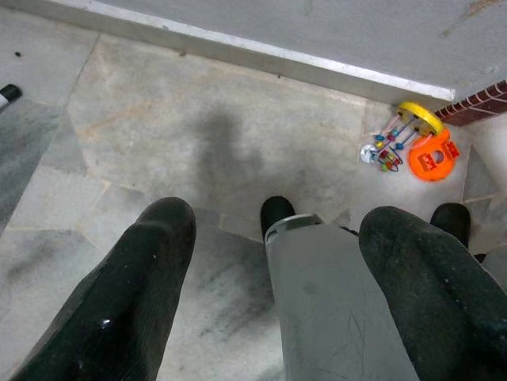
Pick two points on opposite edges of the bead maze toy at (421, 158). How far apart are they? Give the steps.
Actual size ≈ 14.6 cm
Endpoints: (385, 126), (443, 177)
Size in the image = sqrt((443 - 385)^2 + (177 - 126)^2) = 77 px
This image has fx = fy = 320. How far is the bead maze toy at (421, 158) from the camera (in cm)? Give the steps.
Depth = focal length * actual size / size in the image = 320 * 14.6 / 77 = 60.7 cm
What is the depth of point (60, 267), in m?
0.652
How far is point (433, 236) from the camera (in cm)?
7.3
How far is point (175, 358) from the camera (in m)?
0.642
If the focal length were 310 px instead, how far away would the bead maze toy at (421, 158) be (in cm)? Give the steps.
Depth = focal length * actual size / size in the image = 310 * 14.6 / 77 = 58.8 cm
